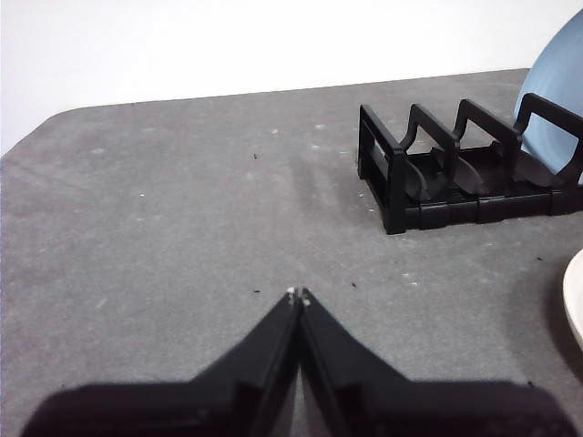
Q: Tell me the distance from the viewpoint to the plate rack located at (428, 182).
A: approx. 0.384 meters
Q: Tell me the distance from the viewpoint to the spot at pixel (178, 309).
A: approx. 0.293 meters
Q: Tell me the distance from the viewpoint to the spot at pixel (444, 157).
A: approx. 0.351 meters
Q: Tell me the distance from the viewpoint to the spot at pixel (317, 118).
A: approx. 0.605 meters
